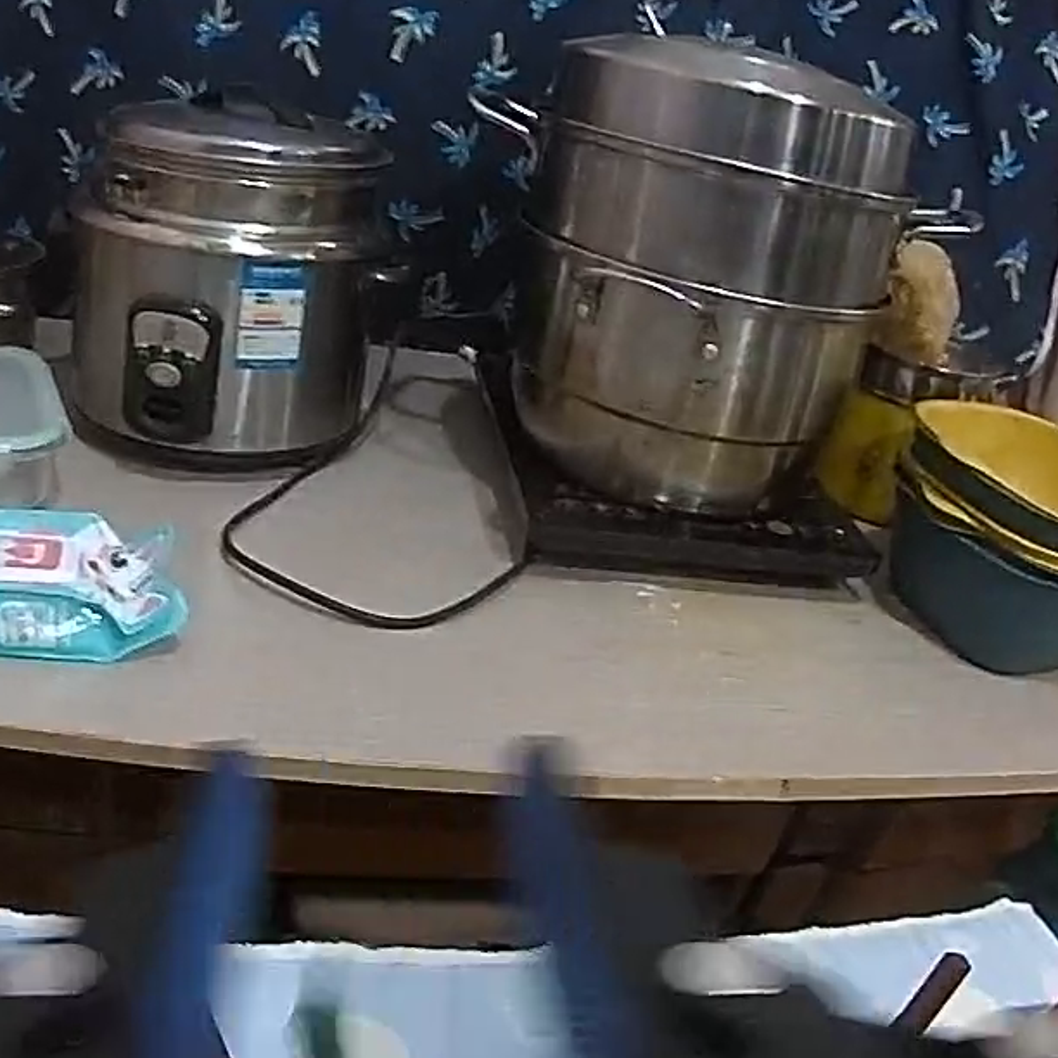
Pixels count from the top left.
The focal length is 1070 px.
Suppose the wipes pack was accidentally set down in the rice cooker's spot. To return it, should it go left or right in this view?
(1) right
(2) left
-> 2
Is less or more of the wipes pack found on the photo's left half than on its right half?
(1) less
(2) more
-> 2
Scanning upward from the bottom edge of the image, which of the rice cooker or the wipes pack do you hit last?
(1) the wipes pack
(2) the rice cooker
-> 2
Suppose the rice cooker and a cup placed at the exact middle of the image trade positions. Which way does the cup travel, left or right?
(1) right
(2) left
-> 2
